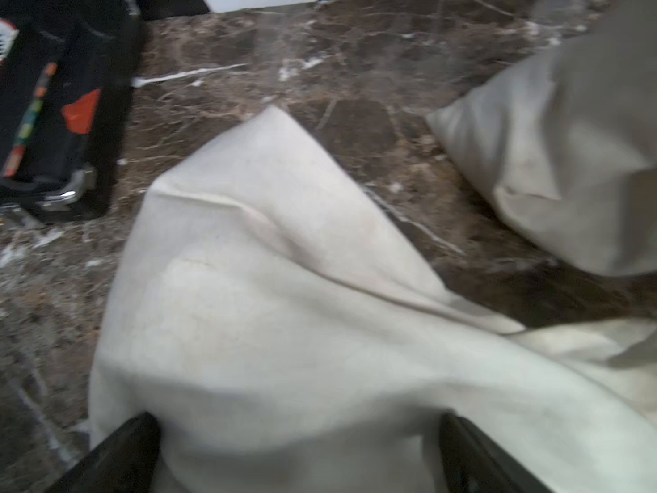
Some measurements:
Prompt: gripper to the cloth at 590,140 move?? left right up down fwd back
Use centimeters. Roughly is fine.
Response: right: 13; up: 7; forward: 8

